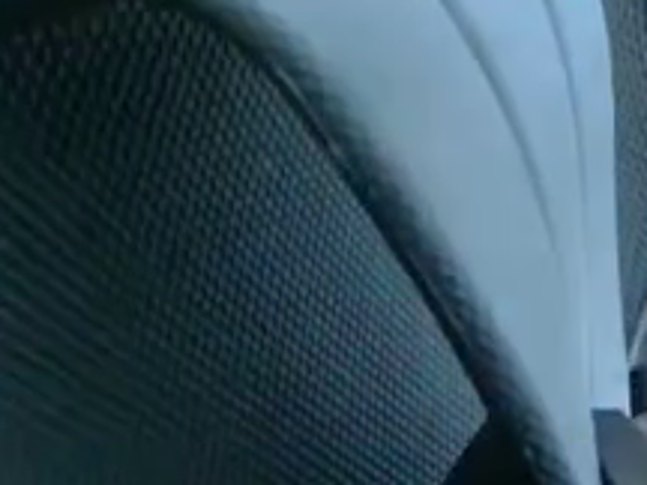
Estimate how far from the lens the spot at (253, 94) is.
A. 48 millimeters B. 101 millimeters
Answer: B
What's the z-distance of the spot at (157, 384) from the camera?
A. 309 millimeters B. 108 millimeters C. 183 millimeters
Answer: B
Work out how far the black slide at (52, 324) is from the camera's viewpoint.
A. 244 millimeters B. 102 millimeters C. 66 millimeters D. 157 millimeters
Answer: B
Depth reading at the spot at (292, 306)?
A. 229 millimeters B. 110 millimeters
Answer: B
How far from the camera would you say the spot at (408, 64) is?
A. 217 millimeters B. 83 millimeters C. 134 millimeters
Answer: B
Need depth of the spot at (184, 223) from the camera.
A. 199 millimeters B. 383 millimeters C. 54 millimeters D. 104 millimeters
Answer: D
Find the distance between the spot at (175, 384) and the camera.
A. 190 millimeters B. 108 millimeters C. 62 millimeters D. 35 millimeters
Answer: B
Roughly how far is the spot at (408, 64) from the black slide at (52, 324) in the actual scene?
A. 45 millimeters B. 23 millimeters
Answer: A
